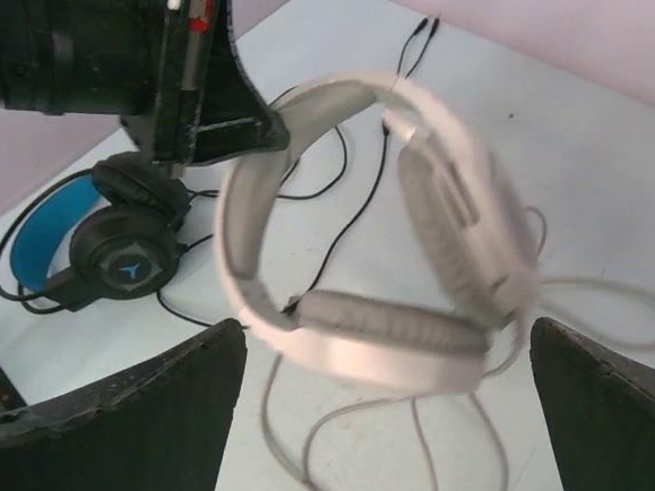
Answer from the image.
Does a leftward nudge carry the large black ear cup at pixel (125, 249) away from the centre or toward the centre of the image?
Away from the centre.
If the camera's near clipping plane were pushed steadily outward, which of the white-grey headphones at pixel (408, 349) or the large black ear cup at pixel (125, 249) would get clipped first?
The white-grey headphones.
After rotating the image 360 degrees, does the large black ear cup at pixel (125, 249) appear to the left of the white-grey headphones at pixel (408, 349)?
Yes.
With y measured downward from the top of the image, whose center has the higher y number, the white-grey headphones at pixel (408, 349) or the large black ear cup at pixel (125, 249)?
The white-grey headphones.
